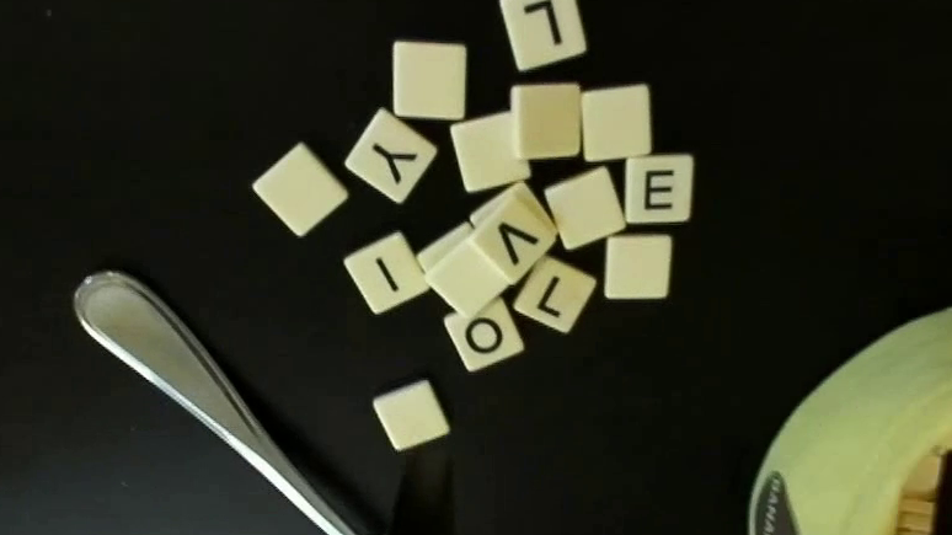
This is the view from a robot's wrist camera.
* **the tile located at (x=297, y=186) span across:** 19mm
